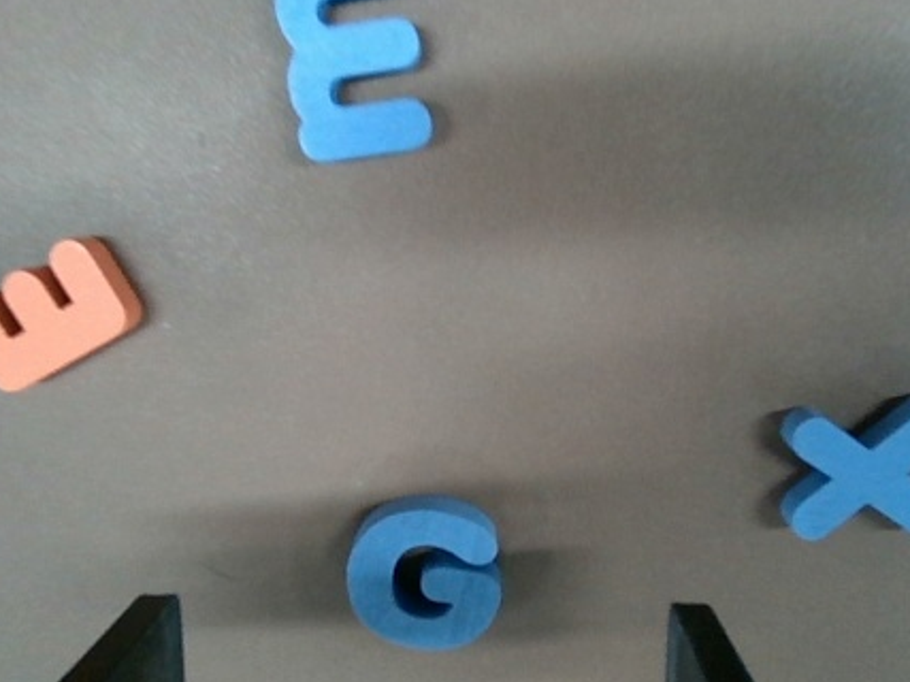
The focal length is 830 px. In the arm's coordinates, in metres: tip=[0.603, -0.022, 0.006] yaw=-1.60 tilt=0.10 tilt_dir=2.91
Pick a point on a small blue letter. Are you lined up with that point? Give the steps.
Small blue letter: pixel (440, 602)
Spot straight below the gripper: (428, 624)
Offset right in the image ≈ 0.002 m
Offset up in the image ≈ 0.002 m
Image right, in the arm's axes = (cos(yaw), sin(yaw)) = (cos(-1.60), sin(-1.60)) = (-0.029, -1.000)
Image up, in the arm's axes = (-sin(yaw), cos(yaw)) = (1.000, -0.029)
Move = offset right × image right + offset up × image up = 0.002 × (-0.029, -1.000) + 0.002 × (1.000, -0.029) = (0.002, -0.002) m
New position = tip + move = (0.603, -0.022) + (0.002, -0.002) = (0.605, -0.024) m
Length of the move = √(0.002² + (-0.002)²) = 0.003 m
Lined up (within 0.02 m)? 0.003 < 0.02, so yes
